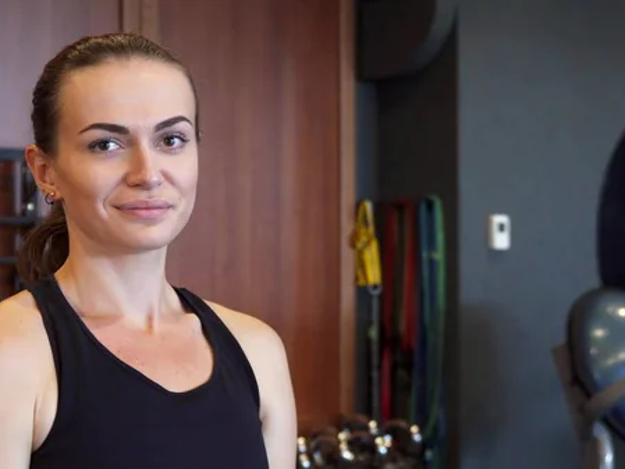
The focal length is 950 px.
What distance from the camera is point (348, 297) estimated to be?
10.2 ft

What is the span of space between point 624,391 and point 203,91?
1439 millimetres

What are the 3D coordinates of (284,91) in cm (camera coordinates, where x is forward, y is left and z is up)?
(301, 9, 45)

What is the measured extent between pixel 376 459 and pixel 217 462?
6.04 feet

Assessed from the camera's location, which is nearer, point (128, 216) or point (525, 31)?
point (128, 216)

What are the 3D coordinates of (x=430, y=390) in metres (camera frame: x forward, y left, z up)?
(2.96, -0.37, -0.48)

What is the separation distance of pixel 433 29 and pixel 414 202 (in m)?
0.55

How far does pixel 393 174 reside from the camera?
318cm

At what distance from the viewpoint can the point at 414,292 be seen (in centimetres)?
302

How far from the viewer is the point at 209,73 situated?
2.84 m

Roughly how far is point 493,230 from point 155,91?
203 cm

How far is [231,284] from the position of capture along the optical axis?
291cm

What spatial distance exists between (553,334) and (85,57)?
90.8 inches

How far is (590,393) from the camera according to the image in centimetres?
234

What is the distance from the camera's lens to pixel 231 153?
289cm

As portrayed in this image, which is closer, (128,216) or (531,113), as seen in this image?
(128,216)

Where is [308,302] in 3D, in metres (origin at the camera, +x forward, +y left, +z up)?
(3.06, 0.01, -0.22)

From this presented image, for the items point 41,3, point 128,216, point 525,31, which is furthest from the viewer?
point 525,31

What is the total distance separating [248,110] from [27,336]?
2.07 meters

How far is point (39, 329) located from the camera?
0.94 m

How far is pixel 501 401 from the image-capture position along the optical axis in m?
2.92

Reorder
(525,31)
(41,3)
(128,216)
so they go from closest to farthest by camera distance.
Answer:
(128,216) → (41,3) → (525,31)

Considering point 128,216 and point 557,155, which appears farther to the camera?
point 557,155
